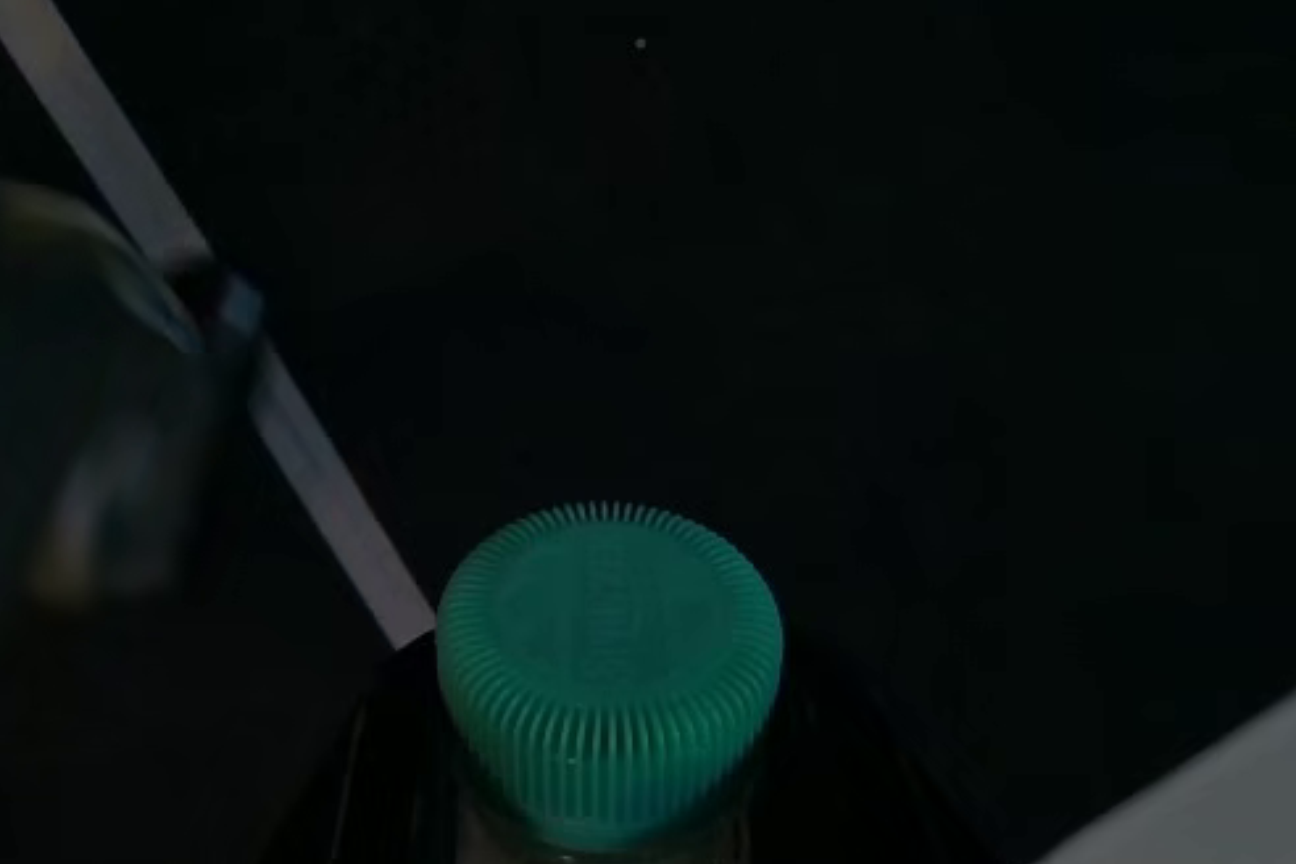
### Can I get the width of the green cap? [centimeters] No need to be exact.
around 3 cm

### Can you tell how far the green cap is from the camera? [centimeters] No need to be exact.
around 9 cm

